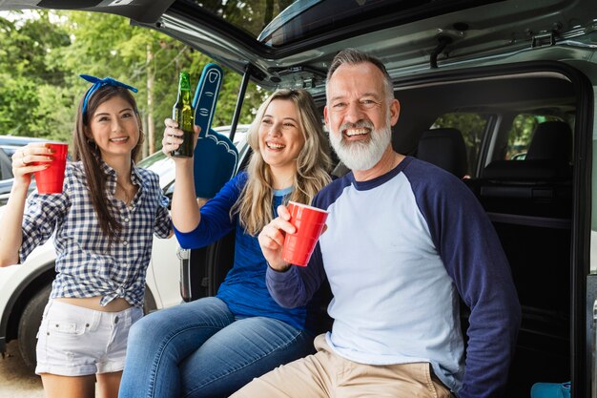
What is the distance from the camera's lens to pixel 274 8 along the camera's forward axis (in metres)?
2.35

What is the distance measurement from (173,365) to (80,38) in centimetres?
997

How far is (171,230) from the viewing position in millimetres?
2309

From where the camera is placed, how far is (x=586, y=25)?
1.71 metres

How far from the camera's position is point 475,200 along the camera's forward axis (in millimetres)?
1678

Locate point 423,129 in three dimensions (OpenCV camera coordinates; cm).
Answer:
(79, -44, 346)

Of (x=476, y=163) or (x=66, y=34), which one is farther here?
(x=66, y=34)

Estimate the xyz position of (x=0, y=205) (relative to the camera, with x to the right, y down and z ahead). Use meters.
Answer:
(-2.25, 0.05, 4.16)

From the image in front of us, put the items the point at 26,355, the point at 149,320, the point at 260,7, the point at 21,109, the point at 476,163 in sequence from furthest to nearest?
the point at 21,109, the point at 476,163, the point at 26,355, the point at 260,7, the point at 149,320

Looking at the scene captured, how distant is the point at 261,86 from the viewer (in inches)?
113

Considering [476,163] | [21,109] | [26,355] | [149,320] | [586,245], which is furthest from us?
[21,109]

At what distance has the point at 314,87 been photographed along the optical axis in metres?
2.68

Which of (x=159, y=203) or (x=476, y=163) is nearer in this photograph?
(x=159, y=203)

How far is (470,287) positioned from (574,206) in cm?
39

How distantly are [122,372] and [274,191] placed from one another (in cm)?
91

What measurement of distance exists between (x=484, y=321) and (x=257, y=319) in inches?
34.6

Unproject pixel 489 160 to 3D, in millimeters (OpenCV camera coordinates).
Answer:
(1811, -361, 5207)

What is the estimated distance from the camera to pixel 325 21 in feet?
7.50

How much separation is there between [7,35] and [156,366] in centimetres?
1547

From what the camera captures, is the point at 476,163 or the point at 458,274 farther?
the point at 476,163

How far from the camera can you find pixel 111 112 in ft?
6.81

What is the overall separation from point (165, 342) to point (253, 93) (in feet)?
20.6

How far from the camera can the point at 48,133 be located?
1495cm
